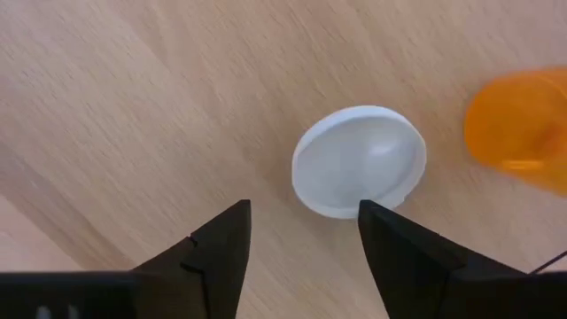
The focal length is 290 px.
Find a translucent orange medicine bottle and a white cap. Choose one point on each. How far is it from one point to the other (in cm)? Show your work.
Translucent orange medicine bottle: pixel (516, 113), depth ≈ 9.2 cm
White cap: pixel (359, 154), depth ≈ 10.0 cm
Gap in the image plane ≈ 5.1 cm
Depth gap = 10.0 - 9.2 = 0.8 cm
Straight-line distance = sqrt(gap in the image plane^2 + depth gap^2) = sqrt(5.1^2 + 0.8^2) = 5.2 cm
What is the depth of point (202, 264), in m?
0.06
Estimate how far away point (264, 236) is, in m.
0.12
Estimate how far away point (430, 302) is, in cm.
6.5
